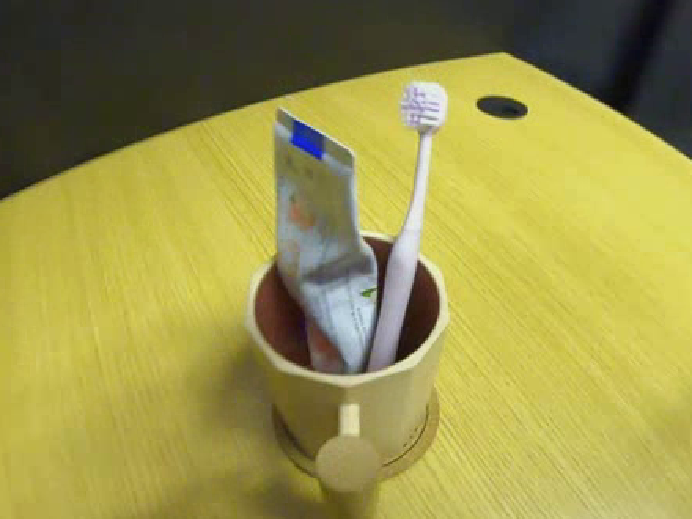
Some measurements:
Prompt: Locate the round coaster and estimate the distance from the camera (centimeters).
Response: <417, 447>, 23.9 cm

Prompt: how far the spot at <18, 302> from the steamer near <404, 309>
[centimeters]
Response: Not in this picture.

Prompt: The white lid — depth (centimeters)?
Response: White lid not visible.

Prompt: Locate the beige cup with one point.
Response: <348, 393>

